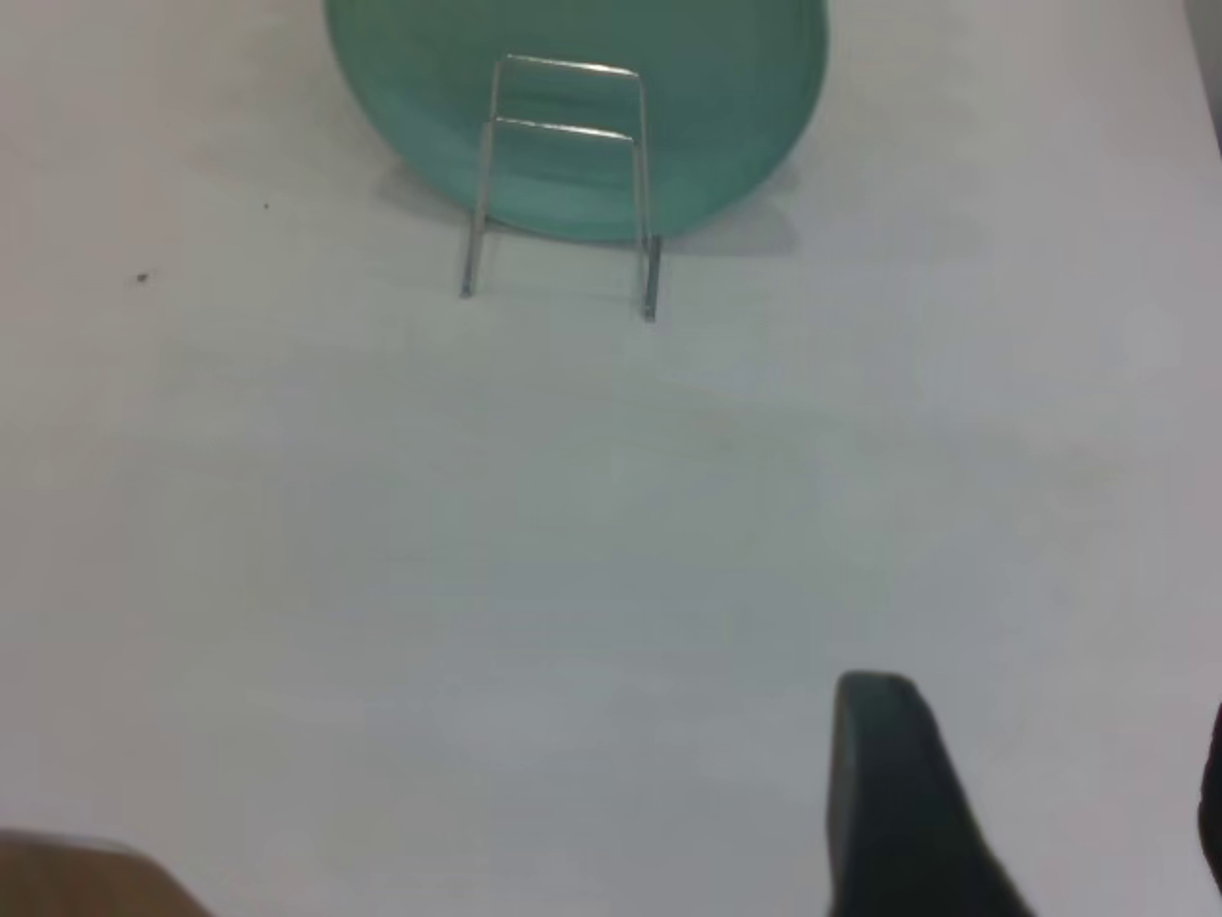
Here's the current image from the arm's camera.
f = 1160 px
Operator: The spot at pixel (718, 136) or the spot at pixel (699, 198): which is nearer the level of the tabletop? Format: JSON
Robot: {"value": "spot at pixel (699, 198)"}
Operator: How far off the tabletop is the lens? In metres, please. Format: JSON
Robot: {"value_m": 0.424}
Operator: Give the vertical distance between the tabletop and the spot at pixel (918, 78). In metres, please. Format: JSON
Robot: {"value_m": 0.000}
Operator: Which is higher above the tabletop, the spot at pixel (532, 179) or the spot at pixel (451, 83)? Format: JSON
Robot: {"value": "spot at pixel (451, 83)"}
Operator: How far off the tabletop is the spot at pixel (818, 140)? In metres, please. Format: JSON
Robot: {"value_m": 0.000}
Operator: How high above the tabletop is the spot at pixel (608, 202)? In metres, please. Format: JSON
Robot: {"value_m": 0.018}
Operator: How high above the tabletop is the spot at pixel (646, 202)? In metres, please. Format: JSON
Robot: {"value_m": 0.027}
